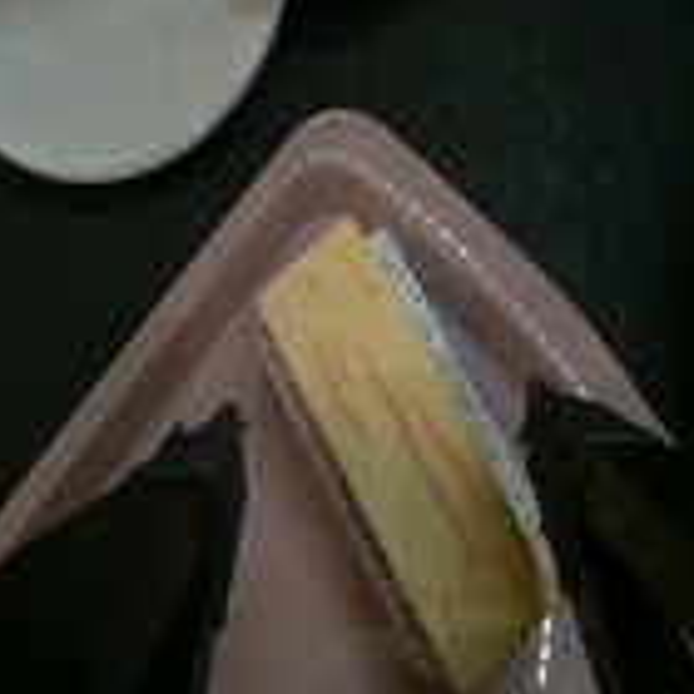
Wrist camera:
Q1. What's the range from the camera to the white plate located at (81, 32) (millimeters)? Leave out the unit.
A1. 209

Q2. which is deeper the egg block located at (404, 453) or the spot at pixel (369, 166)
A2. spot at pixel (369, 166)

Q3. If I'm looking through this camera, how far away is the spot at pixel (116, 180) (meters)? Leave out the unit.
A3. 0.201

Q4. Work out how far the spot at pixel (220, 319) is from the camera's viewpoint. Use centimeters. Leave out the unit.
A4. 19.8

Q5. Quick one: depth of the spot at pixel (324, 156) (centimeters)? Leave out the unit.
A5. 19.7

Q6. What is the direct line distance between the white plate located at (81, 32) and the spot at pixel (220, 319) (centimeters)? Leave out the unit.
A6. 7.1

